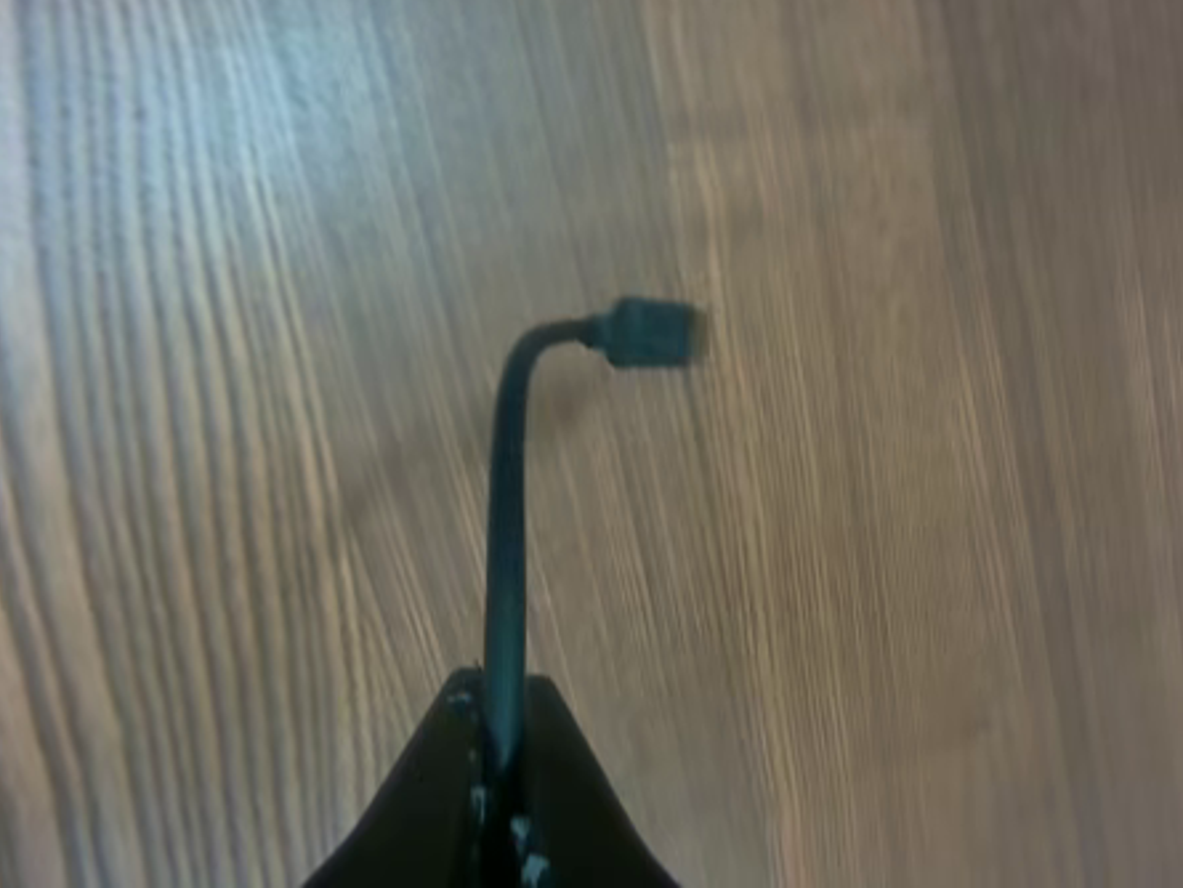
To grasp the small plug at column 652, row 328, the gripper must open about 2.1 centimetres.
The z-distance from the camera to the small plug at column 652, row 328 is 27.3 centimetres.
